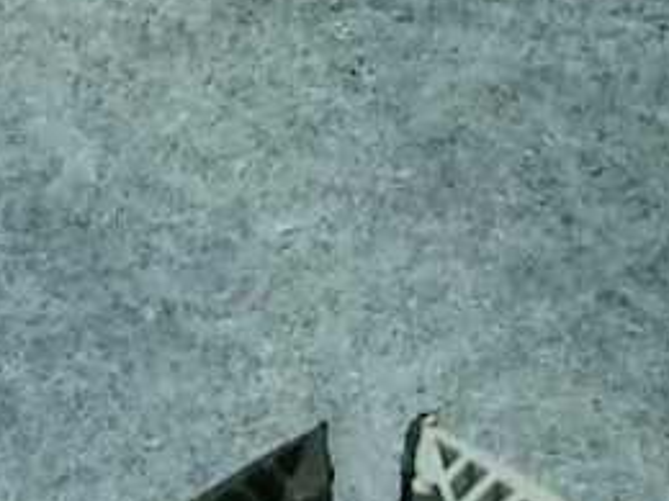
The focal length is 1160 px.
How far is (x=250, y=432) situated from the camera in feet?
0.643

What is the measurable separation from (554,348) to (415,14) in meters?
0.063

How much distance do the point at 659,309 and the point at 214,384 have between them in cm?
7.6

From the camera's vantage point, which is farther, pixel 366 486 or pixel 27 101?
pixel 27 101

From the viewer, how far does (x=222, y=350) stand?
19.9cm

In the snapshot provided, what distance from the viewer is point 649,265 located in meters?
0.191

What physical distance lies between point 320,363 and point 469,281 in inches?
1.14

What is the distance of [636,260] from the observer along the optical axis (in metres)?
0.192

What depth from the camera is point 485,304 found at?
19.4 centimetres

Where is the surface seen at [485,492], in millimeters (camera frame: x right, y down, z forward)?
(16, 25, 119)

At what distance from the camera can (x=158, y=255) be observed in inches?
8.01

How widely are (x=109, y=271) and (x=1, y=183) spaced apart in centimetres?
2.6

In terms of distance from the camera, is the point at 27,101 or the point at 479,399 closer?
the point at 479,399

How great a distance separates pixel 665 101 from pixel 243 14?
7.5 centimetres

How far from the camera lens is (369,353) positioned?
0.641 feet

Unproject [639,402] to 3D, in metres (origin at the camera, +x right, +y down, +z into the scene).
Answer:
(0.050, 0.025, 0.188)

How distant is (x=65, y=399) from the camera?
0.662 feet

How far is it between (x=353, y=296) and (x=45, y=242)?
0.056m

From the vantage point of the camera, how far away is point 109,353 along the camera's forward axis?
0.202 meters

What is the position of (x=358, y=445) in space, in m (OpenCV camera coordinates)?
(0.004, 0.033, 0.193)
